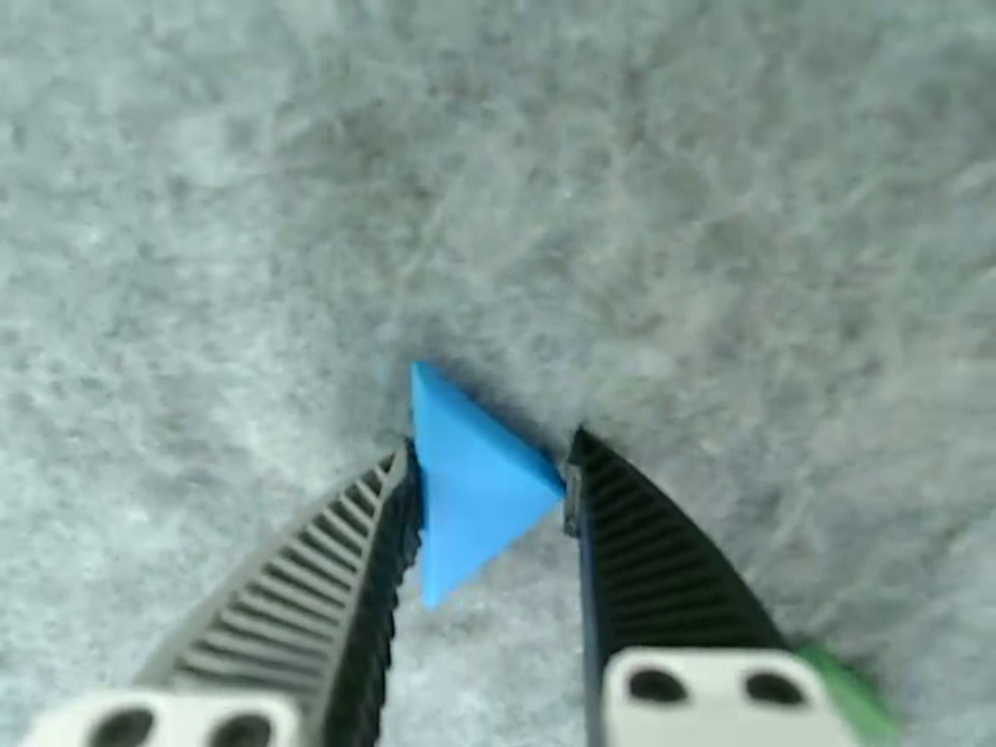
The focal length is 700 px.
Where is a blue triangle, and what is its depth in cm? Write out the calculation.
Location: (470, 472)
Opposite edges: (423, 485), (562, 477)
Apparent span = sqrt((562 - 423)**2 + (485 - 477)**2) = 139 px
Physical span ~ 2.3 cm
Distance from the camera = focal length * physical span / apparent span = 700 * 2.3 / 139 = 11.6 cm
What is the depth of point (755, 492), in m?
0.127
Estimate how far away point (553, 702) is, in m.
0.159
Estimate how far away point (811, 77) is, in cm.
8.9
